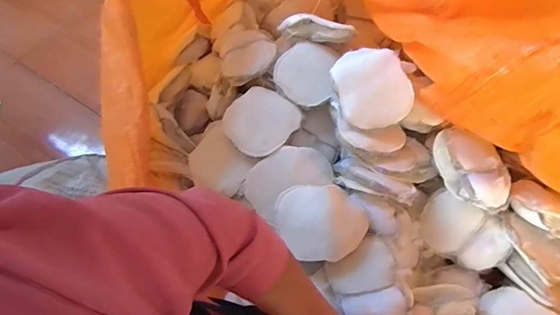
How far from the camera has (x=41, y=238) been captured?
0.181 m

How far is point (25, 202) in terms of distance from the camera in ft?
0.597

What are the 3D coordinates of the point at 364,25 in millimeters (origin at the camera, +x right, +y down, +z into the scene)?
(236, -367, 1019)

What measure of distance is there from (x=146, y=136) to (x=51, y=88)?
65.0cm

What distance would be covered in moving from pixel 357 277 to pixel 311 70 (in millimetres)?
452

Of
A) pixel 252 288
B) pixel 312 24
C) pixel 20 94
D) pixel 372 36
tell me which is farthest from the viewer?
pixel 20 94

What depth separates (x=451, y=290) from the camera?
70.6cm

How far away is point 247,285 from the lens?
0.402 metres

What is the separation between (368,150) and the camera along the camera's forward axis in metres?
0.720

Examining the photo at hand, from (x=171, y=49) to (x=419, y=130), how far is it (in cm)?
65.6

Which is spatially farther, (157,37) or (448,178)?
(157,37)

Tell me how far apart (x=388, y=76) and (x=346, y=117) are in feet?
0.377

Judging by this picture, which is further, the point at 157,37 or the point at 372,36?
the point at 372,36

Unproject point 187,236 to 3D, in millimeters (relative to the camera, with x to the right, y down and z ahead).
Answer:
(-74, 63, 292)

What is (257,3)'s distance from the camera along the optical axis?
1.003m

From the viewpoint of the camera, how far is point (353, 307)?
2.199ft

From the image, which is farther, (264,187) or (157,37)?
(157,37)

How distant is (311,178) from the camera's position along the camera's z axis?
74.0cm

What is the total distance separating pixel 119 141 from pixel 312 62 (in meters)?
0.442

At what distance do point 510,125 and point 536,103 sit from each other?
7.4 cm

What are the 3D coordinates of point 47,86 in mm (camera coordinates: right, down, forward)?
(-730, -224, 1150)

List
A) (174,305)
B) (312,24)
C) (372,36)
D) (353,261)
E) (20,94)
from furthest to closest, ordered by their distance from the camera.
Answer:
(20,94), (372,36), (312,24), (353,261), (174,305)

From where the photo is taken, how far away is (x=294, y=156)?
74.3 cm
